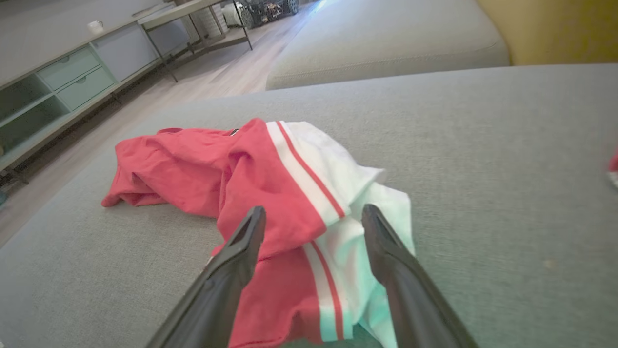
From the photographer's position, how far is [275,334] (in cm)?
11.8

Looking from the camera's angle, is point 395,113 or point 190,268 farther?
point 395,113

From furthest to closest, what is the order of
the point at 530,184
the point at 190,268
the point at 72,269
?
the point at 72,269 > the point at 190,268 > the point at 530,184

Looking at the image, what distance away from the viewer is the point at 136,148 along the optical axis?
31.7 centimetres

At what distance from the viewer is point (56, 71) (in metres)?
1.605

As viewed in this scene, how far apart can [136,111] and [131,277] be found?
209.8 centimetres

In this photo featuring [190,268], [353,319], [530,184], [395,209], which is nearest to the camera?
[353,319]

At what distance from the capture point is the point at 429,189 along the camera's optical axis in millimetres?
194

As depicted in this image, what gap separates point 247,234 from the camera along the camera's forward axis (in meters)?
0.091

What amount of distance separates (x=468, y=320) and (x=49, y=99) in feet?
8.192

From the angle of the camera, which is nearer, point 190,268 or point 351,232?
point 351,232

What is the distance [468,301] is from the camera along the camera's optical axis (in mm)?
136

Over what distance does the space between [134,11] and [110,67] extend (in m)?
0.936

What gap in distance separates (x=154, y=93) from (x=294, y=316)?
247.4cm

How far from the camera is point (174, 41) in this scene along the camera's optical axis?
2442mm

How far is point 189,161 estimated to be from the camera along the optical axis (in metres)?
0.250

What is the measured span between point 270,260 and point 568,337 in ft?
0.548

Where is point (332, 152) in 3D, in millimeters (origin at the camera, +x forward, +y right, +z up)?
(181, 17, 16)

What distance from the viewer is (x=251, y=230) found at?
0.093 metres

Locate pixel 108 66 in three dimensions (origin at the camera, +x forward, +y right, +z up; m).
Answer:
(1.911, -1.588, 0.853)

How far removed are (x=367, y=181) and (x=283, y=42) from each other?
7.727ft

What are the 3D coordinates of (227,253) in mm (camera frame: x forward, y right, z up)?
(82, -29, -27)

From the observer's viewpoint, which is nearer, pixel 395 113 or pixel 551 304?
pixel 551 304
